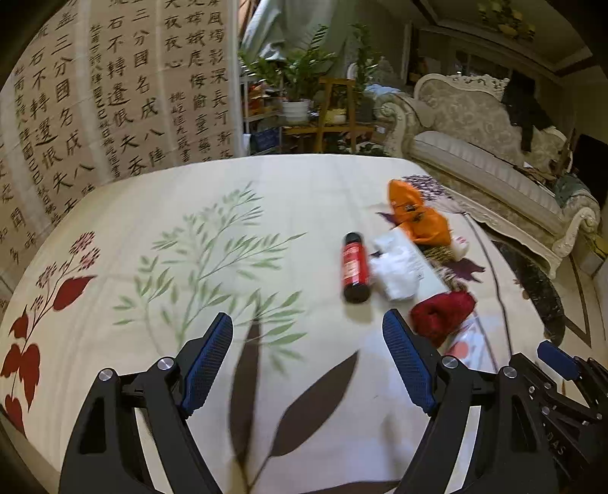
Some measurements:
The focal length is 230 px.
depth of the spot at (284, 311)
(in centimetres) Looks like 17.9cm.
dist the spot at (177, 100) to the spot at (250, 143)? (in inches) My estimate is 26.3in.
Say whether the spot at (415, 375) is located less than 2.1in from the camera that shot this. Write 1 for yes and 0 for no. 0
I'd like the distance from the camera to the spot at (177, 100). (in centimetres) 63.2cm or so.
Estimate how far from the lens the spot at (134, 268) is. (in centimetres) It's 20.1cm away.
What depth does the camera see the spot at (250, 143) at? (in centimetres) Roughly 127.5cm from the viewpoint.
